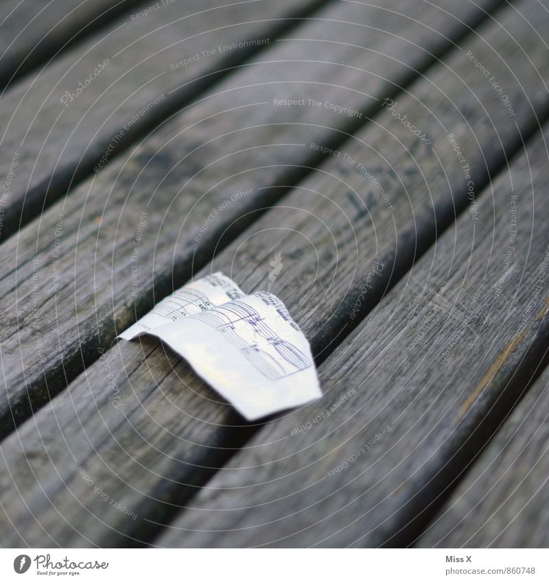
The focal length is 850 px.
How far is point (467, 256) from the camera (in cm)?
40.7
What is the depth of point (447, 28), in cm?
51.6
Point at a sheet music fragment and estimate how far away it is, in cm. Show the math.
Location: (236, 345)
Edges: (163, 299), (320, 395)
Span in pixels = √((320 - 163)² + (395 - 299)²) = 184 px
Physical span ≈ 8.0 cm
Depth = focal length · physical span / span in pixels = 850 · 8.0 / 184 = 37.0 cm
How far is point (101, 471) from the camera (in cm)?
33.4
